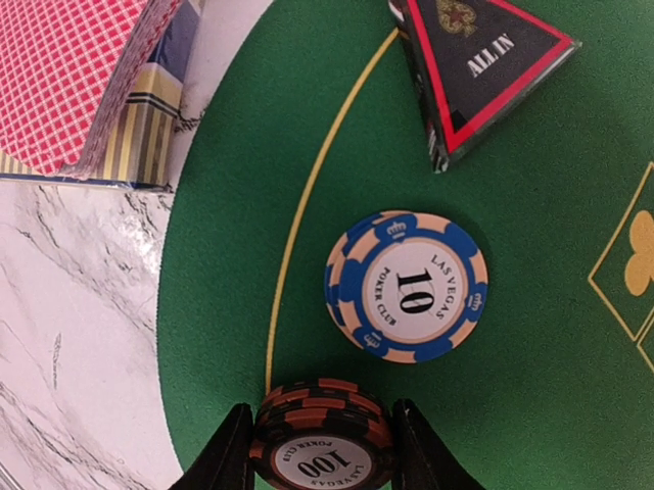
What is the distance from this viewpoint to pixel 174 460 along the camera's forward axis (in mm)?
109

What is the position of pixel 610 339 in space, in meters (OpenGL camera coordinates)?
(0.108, -0.036, -0.095)

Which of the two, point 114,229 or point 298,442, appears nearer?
point 298,442

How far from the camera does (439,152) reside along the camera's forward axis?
8.4 cm

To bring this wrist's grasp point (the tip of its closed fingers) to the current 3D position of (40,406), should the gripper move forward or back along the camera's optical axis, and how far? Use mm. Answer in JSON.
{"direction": "forward", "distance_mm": 18}

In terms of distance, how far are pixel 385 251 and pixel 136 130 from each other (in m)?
0.07

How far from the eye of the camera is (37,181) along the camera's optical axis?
0.08 meters

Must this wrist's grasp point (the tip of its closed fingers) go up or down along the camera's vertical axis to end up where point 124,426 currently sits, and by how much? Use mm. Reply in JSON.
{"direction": "down", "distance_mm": 19}

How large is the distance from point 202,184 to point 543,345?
11.9 cm

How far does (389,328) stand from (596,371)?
0.293ft

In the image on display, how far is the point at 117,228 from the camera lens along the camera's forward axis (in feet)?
0.33

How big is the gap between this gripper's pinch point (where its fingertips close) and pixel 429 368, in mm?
36

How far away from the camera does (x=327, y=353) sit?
0.10 meters

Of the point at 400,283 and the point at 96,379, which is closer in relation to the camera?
the point at 400,283

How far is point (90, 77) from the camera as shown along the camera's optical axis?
6.1cm

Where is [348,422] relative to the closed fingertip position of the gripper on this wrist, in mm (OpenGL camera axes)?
(6, 9, 17)

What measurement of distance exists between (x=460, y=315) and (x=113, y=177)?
0.10 meters

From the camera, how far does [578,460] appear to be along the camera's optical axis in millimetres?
101

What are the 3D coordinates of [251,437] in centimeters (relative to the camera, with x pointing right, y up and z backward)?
(-1.8, -5.4, -8.6)

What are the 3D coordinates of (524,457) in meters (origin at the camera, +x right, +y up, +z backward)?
(0.079, -0.082, -0.101)

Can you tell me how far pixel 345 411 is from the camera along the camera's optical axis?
0.08 metres

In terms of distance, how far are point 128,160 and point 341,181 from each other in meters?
0.06

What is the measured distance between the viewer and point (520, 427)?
0.10m

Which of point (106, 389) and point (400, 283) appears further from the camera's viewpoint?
point (106, 389)
